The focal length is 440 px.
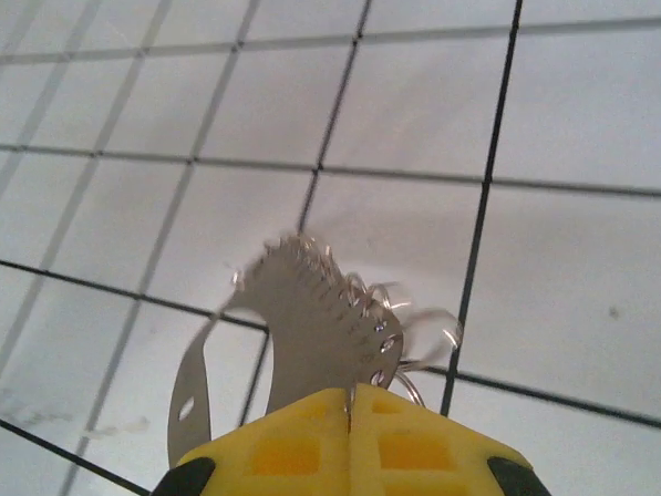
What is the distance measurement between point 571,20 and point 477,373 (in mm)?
204

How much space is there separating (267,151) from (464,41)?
0.140 meters

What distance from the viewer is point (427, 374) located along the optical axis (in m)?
0.204

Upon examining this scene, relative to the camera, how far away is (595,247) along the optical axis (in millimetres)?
198

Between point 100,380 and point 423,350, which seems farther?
point 100,380

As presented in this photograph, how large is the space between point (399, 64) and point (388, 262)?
13.2cm

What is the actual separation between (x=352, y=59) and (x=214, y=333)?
0.646ft

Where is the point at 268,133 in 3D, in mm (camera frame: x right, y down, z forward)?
(-41, -77, 294)

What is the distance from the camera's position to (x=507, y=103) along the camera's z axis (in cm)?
23.9

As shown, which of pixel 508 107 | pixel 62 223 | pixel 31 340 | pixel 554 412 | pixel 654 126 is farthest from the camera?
pixel 62 223

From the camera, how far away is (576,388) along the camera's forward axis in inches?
7.16

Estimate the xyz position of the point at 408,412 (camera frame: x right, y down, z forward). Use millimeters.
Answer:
(14, 29, 77)

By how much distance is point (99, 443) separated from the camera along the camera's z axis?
256 millimetres

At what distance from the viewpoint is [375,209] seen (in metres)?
0.245

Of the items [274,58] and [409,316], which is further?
[274,58]

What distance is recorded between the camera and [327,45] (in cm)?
30.3

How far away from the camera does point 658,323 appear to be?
0.588 feet

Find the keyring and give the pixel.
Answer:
(307, 312)
